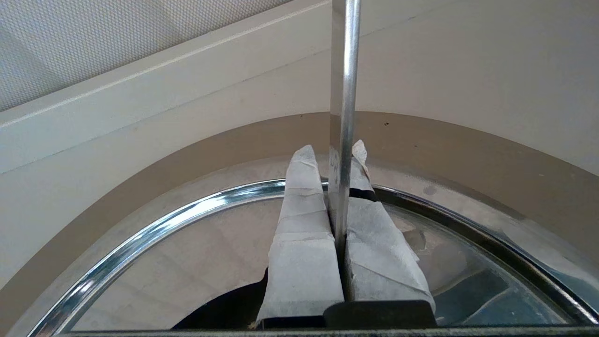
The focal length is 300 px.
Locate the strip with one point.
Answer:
[344,70]

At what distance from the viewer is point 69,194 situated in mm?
180

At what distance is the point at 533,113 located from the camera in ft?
0.453

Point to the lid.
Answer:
(187, 248)

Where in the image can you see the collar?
(187, 154)

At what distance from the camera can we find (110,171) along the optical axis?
185 millimetres
